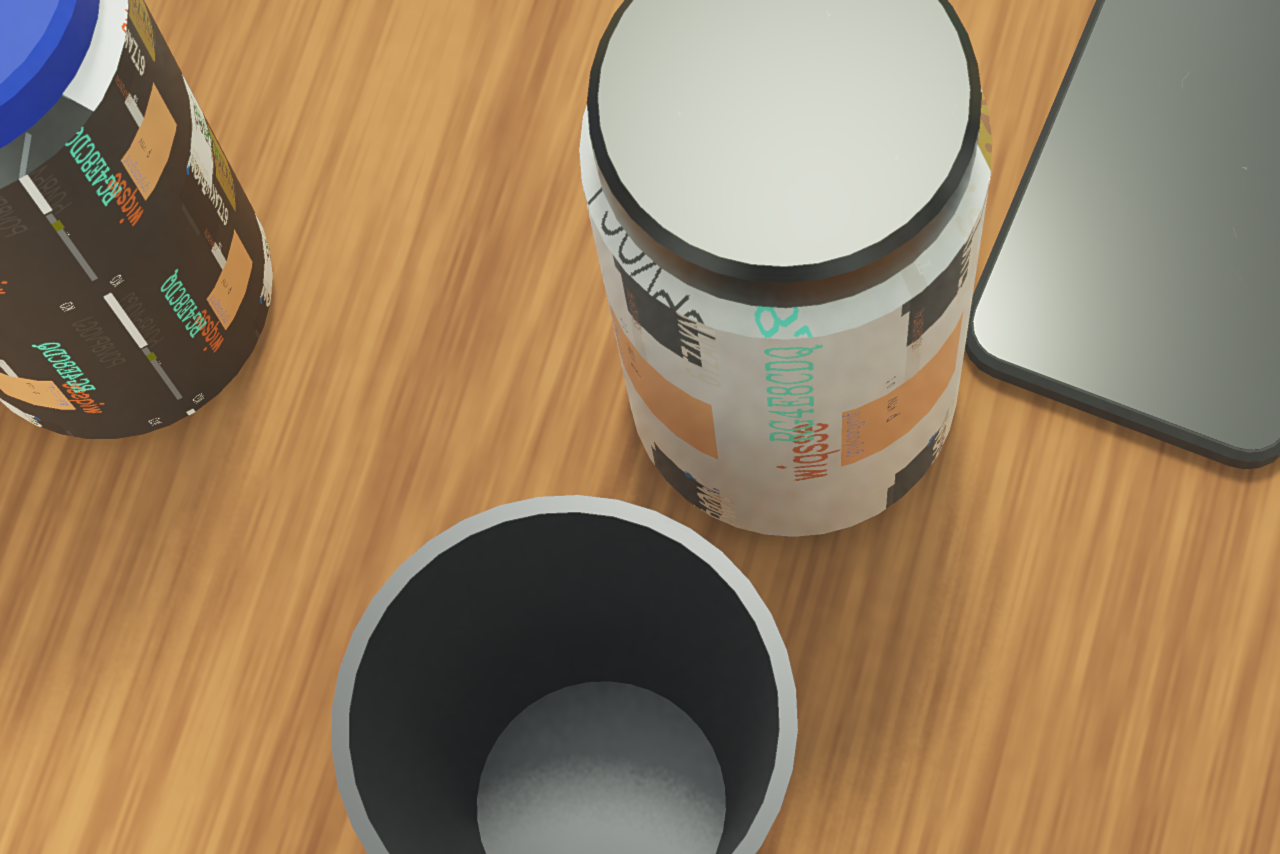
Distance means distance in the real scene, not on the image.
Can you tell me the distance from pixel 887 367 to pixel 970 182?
3.8 cm

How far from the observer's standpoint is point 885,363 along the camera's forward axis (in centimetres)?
44.7

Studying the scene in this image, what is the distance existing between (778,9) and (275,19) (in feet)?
0.640

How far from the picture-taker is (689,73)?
417 mm

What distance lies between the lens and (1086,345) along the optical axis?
0.540 metres

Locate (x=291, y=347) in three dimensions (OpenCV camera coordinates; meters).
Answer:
(-0.074, -0.017, 0.560)

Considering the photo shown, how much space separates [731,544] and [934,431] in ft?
0.170

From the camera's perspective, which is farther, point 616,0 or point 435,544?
point 616,0

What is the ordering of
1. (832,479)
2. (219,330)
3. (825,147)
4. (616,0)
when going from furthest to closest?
(616,0) > (219,330) > (832,479) > (825,147)

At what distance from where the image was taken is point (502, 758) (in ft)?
1.724

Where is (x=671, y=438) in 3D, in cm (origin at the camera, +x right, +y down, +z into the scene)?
(0.6, 0.2, 50.2)

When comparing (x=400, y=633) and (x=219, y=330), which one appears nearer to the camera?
(x=400, y=633)

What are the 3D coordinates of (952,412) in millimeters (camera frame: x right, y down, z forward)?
(62, -3, 529)

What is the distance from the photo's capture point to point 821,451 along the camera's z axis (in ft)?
1.579

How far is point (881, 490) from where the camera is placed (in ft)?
1.703

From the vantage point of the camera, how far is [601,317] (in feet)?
1.829

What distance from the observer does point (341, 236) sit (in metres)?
0.567

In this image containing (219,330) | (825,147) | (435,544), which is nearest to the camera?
(825,147)

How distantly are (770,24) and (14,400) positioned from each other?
197 mm

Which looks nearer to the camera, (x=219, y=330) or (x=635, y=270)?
(x=635, y=270)

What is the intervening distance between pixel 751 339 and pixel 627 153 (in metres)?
0.037

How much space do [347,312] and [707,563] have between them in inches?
5.50

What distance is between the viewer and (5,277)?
0.464 metres
